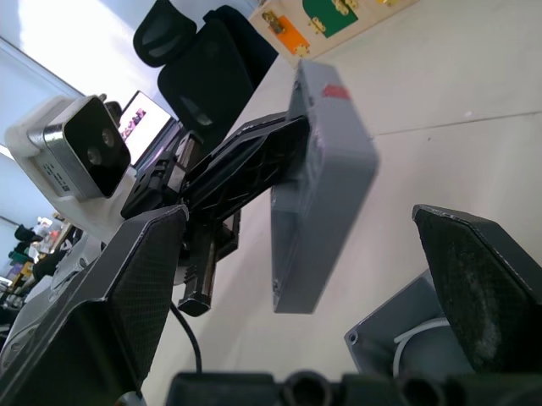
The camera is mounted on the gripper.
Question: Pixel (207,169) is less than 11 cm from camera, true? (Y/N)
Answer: N

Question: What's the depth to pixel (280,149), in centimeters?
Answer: ~14.0 cm

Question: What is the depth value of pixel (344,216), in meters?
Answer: ~0.106 m

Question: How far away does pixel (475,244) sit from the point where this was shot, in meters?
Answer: ~0.072 m

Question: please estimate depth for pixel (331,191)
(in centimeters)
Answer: ~10.0 cm

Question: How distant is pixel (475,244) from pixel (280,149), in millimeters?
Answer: ~85 mm

